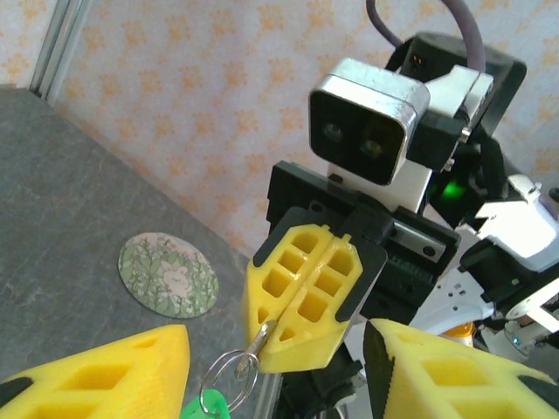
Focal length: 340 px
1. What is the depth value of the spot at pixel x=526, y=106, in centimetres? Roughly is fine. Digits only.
61
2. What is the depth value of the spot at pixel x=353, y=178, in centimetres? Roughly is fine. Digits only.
18
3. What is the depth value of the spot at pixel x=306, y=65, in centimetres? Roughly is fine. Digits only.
66
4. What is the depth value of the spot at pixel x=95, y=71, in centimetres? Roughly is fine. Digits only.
74
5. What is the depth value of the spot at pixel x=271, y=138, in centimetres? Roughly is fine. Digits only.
72
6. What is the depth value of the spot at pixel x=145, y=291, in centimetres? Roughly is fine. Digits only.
53
